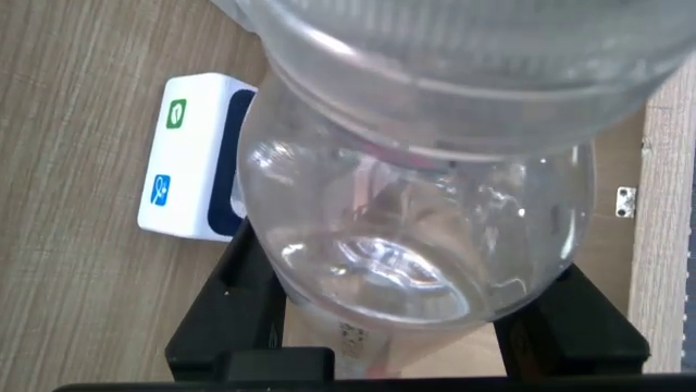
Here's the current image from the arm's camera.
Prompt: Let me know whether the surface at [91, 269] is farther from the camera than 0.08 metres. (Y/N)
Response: Y

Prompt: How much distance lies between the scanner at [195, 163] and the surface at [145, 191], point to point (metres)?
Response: 0.045 metres

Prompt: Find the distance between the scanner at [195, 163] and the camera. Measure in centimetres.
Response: 19.9 centimetres

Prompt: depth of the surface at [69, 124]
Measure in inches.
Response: 7.6 inches

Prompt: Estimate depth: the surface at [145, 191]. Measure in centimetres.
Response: 21.7 centimetres

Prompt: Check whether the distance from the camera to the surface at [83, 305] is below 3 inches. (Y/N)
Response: N

